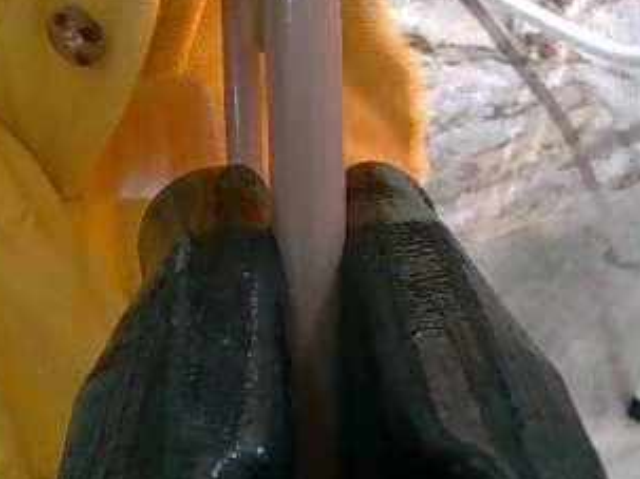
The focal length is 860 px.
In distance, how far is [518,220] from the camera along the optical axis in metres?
1.045

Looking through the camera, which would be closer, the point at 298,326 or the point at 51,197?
the point at 298,326

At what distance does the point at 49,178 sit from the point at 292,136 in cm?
8.5

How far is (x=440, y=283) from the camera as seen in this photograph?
2.73 inches

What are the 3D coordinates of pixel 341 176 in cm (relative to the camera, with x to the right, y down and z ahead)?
(0.2, -0.6, 7.9)

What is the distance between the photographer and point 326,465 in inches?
2.83

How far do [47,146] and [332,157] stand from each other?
0.087 m

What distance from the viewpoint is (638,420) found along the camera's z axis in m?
1.053

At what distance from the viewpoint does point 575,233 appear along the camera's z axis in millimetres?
1076

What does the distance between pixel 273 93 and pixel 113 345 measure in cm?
2.6

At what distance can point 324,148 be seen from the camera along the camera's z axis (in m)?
0.077

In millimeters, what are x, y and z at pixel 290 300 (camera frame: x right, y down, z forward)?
(-3, 5, 74)

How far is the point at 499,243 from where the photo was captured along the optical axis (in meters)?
1.028

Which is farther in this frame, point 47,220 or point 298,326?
point 47,220

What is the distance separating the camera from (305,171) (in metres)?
0.077

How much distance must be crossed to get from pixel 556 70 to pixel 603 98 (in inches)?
3.09

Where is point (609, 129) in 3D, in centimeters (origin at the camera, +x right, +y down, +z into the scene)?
(37.7, -14.5, 113.3)

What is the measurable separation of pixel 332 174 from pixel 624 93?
1169 millimetres

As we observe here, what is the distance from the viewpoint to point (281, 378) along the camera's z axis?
0.063 metres

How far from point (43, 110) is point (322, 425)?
9.8 cm
